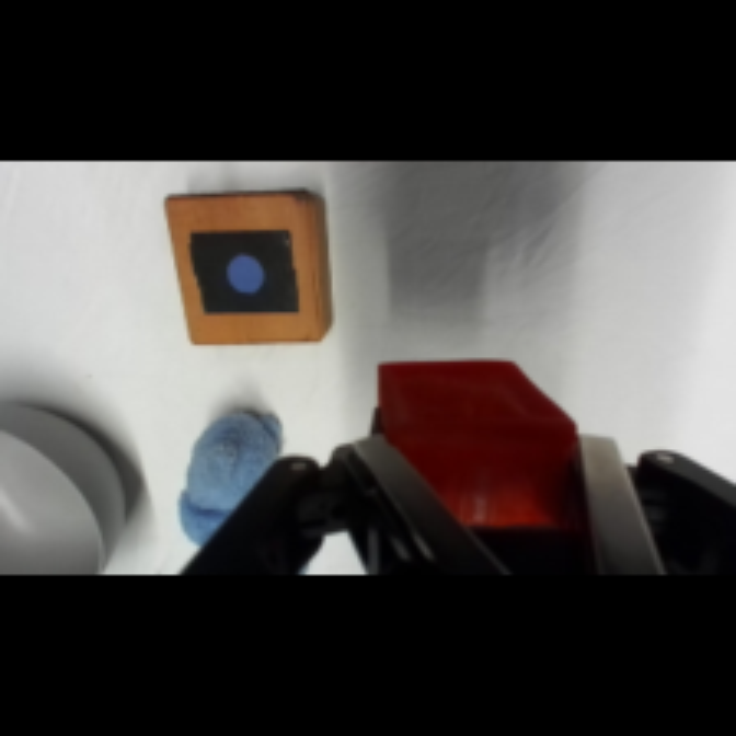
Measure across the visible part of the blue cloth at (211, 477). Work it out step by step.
True size ≈ 9.5 cm
Edges: (181, 515), (268, 411)
Size in pixels = sqrt((268 - 181)^2 + (515 - 411)^2) = 136 px
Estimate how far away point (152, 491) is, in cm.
33.8
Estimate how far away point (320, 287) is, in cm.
24.2
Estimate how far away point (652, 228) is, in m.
0.25
